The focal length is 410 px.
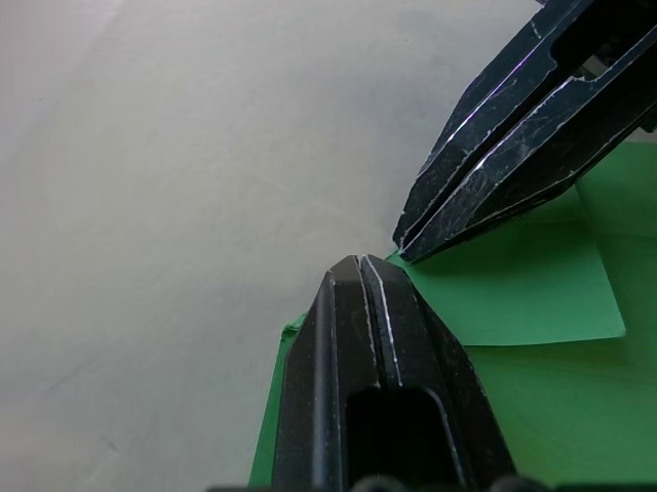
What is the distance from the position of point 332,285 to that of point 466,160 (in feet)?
0.133

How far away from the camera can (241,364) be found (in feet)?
0.297

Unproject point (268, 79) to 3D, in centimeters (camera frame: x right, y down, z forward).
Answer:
(-1.9, -5.3, 12.9)

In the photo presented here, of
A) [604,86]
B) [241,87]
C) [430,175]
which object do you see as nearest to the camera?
[604,86]

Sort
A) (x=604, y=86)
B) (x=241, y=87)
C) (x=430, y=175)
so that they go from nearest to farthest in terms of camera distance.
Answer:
1. (x=604, y=86)
2. (x=430, y=175)
3. (x=241, y=87)

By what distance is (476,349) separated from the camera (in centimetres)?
9.0

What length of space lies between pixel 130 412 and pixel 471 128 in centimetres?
9.7

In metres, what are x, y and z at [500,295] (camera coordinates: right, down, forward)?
(0.040, 0.012, 0.094)

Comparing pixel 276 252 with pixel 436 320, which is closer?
pixel 436 320

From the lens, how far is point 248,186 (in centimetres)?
11.3

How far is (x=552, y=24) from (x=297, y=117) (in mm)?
69

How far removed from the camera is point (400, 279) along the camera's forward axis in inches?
3.06

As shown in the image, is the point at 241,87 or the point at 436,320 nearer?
the point at 436,320

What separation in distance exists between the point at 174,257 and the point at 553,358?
93 millimetres

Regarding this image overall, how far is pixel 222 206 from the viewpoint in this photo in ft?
0.361

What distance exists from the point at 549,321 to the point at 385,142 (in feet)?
0.208

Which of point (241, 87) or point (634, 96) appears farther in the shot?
point (241, 87)

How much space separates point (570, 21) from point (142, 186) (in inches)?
4.35

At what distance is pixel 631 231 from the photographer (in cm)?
9.7

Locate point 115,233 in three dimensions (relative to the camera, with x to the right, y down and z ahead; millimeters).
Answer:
(-57, -3, 106)

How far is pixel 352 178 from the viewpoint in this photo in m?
0.113

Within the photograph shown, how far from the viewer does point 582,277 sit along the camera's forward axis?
0.301 ft

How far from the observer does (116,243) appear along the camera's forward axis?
0.345 feet
